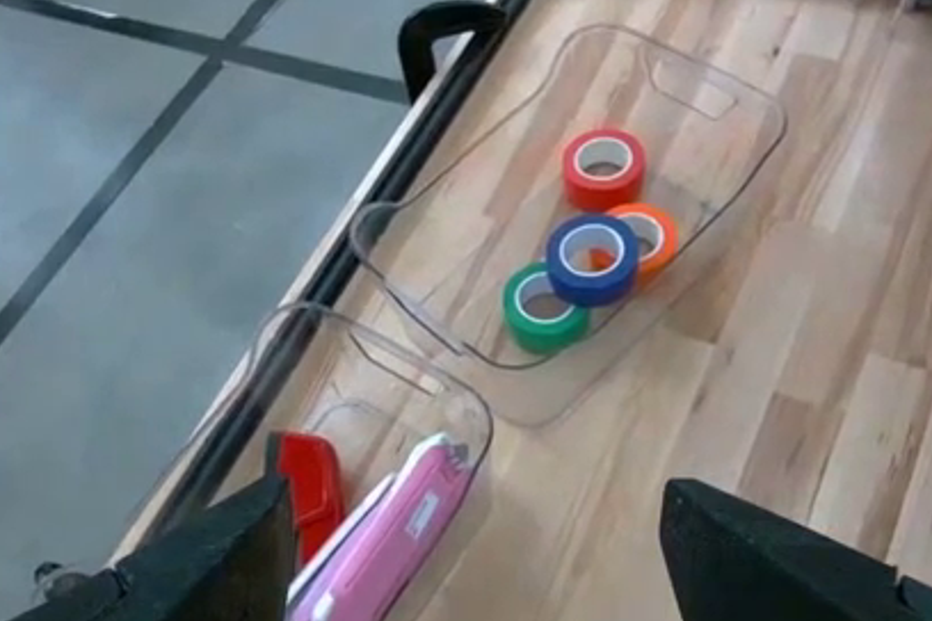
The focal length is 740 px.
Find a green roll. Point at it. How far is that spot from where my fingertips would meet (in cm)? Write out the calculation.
Where the fingertips would meet: at (482, 525), depth ~ 11.0 cm
Green roll: at (549, 323), depth ~ 50.5 cm
Ahead = object depth - fingertip depth = 50.5 - 11.0 = 39.5 cm
Right of the fingertips ~ 8.2 cm
Down from the fingertips ~ -6.9 cm
Total distance = sqrt(ahead**2 + right**2 + down**2) = sqrt(39.5**2 + 8.2**2 + (-6.9)**2) = 40.9 cm
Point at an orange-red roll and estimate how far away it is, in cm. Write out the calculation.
Pixel: (604, 149)
Edges: (563, 170), (645, 170)
Span in pixels = 645 - 563 = 82 px
True span ~ 6.1 cm
Distance = focal length * true span / span in pixels = 740 * 6.1 / 82 = 55.0 cm
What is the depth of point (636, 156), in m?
0.559
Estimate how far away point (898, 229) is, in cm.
51.4
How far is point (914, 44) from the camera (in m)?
0.585
